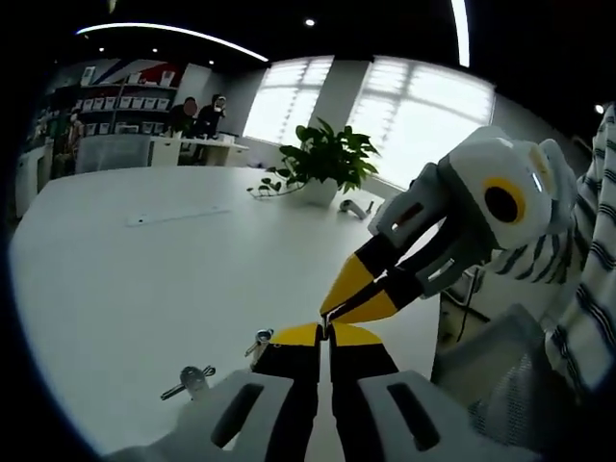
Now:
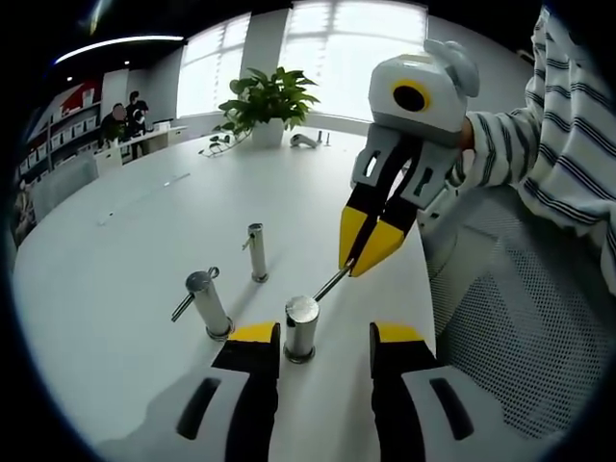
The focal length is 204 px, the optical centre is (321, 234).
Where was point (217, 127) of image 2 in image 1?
[272, 168]
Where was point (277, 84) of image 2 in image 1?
[342, 142]
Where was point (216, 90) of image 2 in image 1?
[285, 123]
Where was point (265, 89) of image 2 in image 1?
[328, 144]
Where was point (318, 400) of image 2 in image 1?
out of view
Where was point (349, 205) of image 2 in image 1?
moved
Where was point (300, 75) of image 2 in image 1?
[366, 141]
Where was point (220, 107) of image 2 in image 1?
[282, 149]
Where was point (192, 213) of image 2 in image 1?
[217, 261]
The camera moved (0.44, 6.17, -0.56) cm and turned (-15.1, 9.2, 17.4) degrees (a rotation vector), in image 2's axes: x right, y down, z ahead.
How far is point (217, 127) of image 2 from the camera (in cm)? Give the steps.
In image 1: (272, 168)
Lens distortion: too large to triangulate
Estimated depth ≈ 66.6 cm
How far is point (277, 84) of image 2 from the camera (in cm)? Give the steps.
In image 1: (342, 142)
Lens distortion: too large to triangulate
Estimated depth ≈ 65.8 cm
